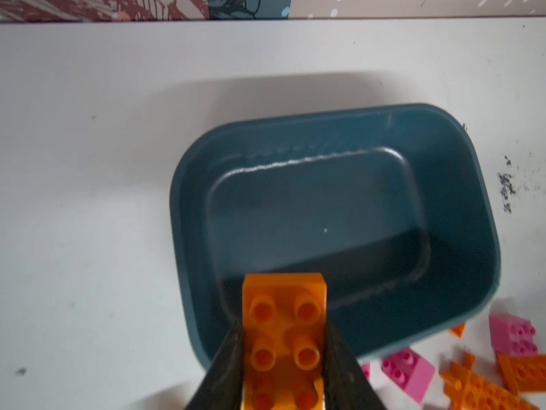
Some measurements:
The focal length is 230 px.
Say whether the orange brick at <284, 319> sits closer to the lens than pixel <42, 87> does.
Yes
